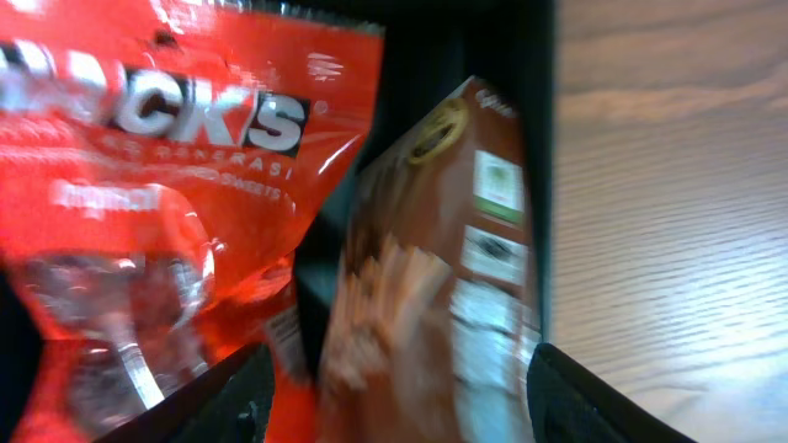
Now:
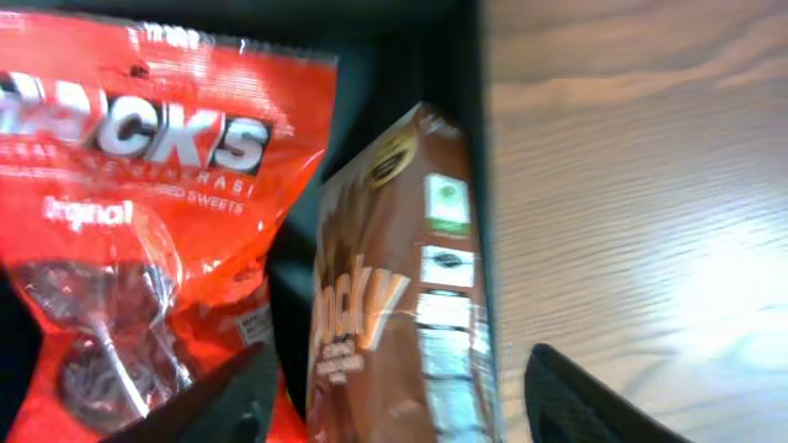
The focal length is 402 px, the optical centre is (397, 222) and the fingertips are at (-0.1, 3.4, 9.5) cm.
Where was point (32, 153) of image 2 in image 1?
[41, 131]
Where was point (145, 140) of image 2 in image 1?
[169, 119]
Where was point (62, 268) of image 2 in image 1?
[74, 263]
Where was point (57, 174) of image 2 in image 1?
[70, 155]
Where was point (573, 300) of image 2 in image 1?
[602, 328]
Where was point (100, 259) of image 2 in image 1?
[121, 250]
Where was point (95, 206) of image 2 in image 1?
[115, 190]
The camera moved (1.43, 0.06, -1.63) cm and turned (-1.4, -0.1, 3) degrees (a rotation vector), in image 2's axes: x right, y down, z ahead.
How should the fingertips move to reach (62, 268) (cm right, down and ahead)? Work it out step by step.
In image 1: (74, 263)
Lens distortion: too large to triangulate
Depth ≈ 12.2 cm
Right of the camera = (x - centre x) · depth / focal length = (62 - 397) · 12.2 / 402 = -10.2 cm
Down from the camera = (y - centre y) · depth / focal length = (268 - 222) · 12.2 / 402 = 1.4 cm
From the fingertips = (right, down, depth) - fingertips = (-10.2, 1.4, 12.2) - (-0.1, 3.4, 9.5) = (-10.1, -2.0, 2.7) cm
Between the fingers? no
